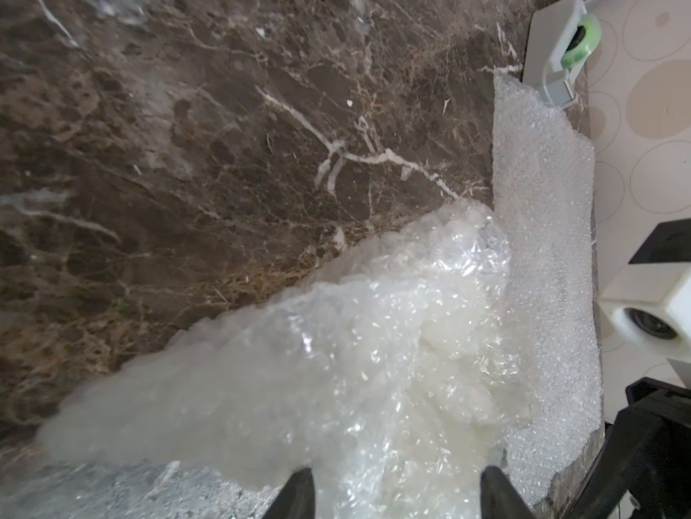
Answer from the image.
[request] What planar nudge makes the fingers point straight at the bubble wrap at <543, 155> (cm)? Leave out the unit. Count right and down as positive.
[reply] [17.4, -4.4]
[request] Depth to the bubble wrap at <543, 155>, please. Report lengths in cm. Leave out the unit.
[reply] 39.6
